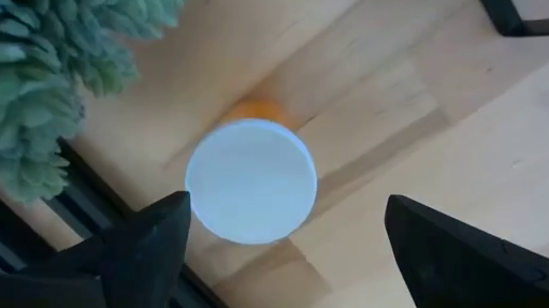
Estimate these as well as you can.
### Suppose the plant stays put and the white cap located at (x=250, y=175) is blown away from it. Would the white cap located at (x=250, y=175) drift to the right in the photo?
yes

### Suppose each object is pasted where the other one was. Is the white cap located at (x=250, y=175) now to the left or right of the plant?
left

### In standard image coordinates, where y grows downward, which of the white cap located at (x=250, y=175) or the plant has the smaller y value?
the plant

